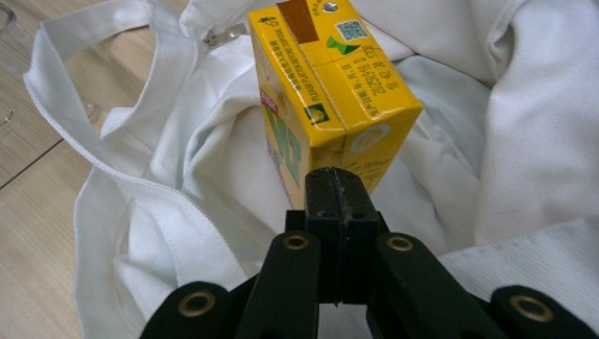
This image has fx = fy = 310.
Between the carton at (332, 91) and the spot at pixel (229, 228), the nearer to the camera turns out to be the carton at (332, 91).
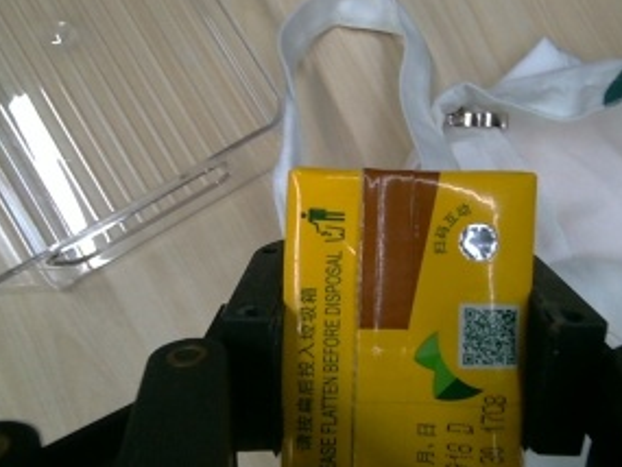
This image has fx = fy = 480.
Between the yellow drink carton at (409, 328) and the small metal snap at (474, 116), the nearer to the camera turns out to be the yellow drink carton.
